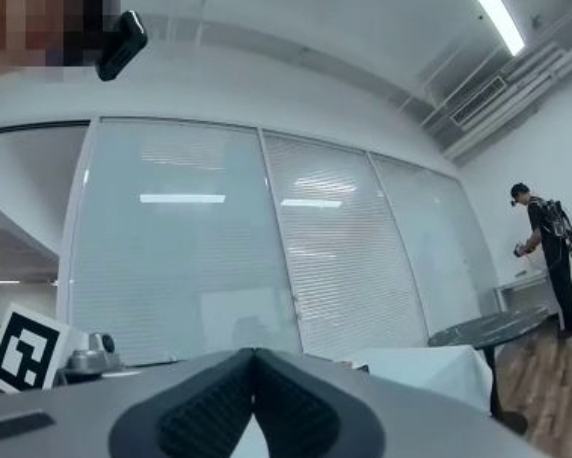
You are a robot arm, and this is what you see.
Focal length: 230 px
pixel [391, 121] observed depth - 2.72 metres.
3D dist pixel [387, 77] to pixel [367, 71] - 0.26 metres.
closer to camera (pixel [405, 212] vs pixel [308, 253]) - Pixel [308, 253].
pixel [391, 215] depth from viewpoint - 1.89 metres.
sensor-to-pixel [367, 71] distance - 2.51 metres.
pixel [387, 77] vs pixel [343, 357] nearer camera - Pixel [343, 357].
